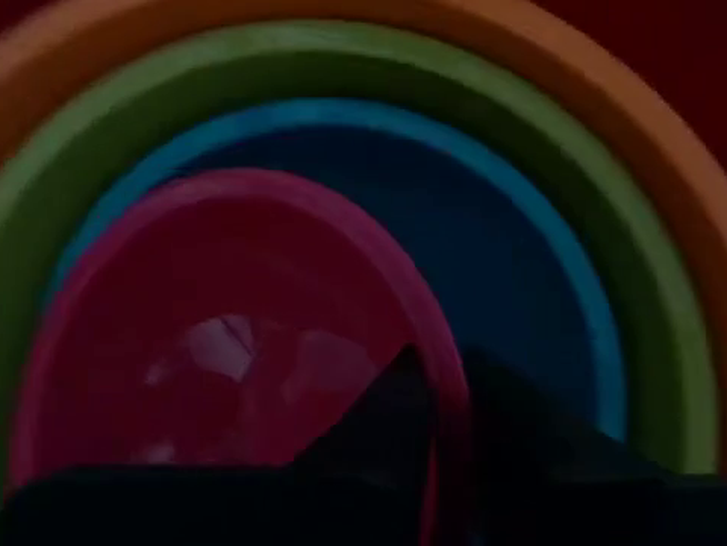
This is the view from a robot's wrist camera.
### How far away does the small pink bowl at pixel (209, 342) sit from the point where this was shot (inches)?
I'd say 4.9 in.

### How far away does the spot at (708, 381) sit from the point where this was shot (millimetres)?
Maybe 104 mm.

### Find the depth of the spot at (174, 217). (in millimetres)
Its depth is about 112 mm.

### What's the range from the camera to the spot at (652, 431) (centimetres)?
It's roughly 11.3 cm from the lens.

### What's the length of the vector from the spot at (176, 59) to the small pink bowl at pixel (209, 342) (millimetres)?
They're about 69 mm apart.

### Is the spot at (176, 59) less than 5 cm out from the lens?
no

